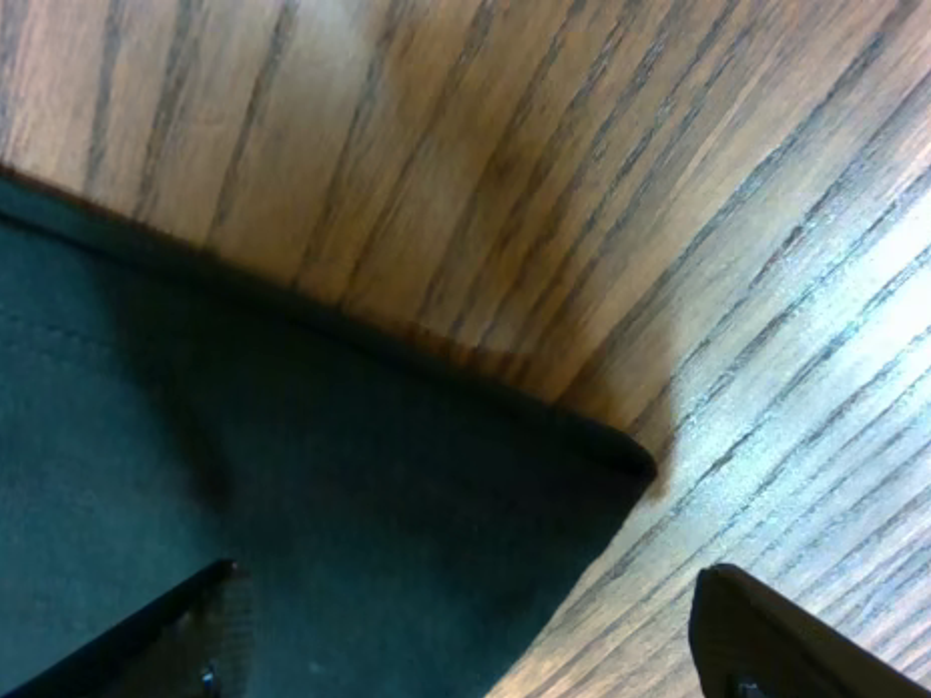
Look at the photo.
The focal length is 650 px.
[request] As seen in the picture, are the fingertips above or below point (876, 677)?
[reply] Above
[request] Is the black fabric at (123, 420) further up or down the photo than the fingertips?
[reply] Up
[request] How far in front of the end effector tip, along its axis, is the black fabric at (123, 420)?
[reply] Approximately 19 millimeters
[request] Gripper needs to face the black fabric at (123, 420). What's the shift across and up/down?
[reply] 56 millimeters left; 18 millimeters up
